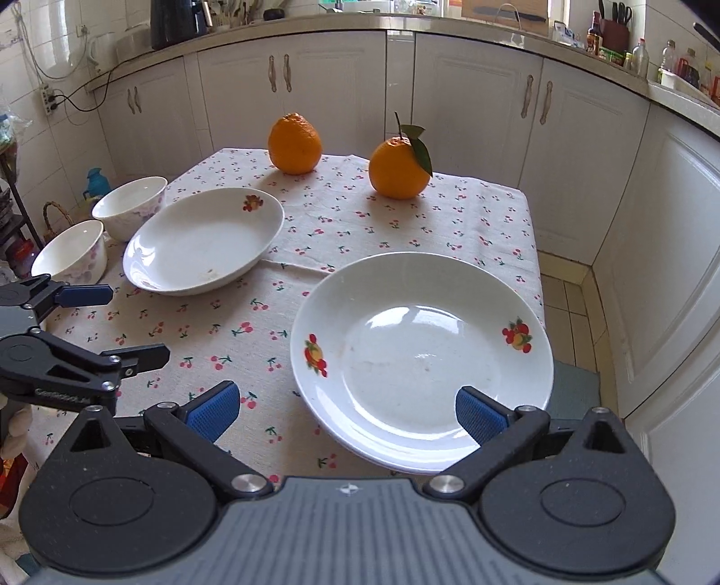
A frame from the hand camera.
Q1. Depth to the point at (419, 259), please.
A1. around 27.7 cm

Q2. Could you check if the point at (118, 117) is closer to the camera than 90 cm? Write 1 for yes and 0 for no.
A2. 0

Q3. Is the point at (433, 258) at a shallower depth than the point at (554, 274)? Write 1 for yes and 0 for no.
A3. 1

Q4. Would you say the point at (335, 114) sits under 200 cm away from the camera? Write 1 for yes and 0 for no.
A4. 1

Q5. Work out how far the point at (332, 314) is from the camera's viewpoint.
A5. around 25.5 cm

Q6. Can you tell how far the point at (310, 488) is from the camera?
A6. around 5.3 cm

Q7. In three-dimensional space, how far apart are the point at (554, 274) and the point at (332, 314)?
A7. around 119.7 cm

